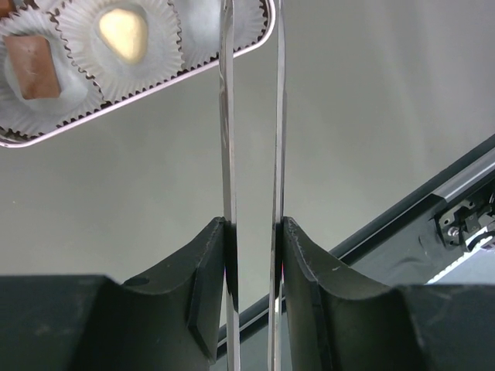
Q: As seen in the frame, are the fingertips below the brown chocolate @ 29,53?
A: Yes.
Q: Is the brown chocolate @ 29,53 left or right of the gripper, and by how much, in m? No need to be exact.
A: 0.13 m to the left.
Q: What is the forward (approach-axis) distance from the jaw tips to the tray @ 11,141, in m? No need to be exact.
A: About 0.04 m.
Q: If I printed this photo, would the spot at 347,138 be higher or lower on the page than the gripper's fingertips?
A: Higher.
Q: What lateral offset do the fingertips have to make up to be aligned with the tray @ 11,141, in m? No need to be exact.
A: 0.14 m to the left.
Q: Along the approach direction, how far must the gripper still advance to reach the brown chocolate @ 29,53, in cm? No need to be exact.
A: About 9 cm.
